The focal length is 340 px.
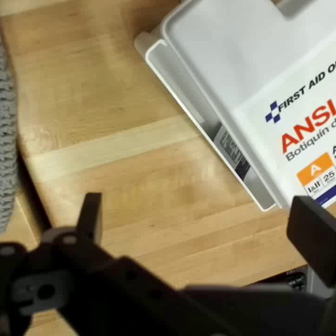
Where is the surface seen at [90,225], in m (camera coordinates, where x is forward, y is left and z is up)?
(0.123, 0.028, -0.021)

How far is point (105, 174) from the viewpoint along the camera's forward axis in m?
0.30

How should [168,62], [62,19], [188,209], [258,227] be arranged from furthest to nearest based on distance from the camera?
[258,227]
[188,209]
[168,62]
[62,19]

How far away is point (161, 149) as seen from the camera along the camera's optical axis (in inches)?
12.27

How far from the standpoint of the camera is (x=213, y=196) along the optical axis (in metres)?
0.37

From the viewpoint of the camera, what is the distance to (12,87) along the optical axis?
0.22 metres

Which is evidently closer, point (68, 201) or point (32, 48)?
point (32, 48)

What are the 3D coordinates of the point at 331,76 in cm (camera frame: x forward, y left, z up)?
(24.7, -11.1, 6.3)

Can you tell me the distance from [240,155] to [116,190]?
12.0 centimetres

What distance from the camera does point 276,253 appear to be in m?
0.46

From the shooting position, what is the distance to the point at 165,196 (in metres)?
0.34

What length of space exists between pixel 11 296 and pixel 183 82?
212 mm

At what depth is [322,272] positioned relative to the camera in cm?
14.0

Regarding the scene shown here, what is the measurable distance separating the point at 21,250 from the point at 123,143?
19.7 cm

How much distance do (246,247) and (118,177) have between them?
21.1cm

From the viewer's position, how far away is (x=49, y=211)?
30.3cm

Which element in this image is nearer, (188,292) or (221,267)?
(188,292)
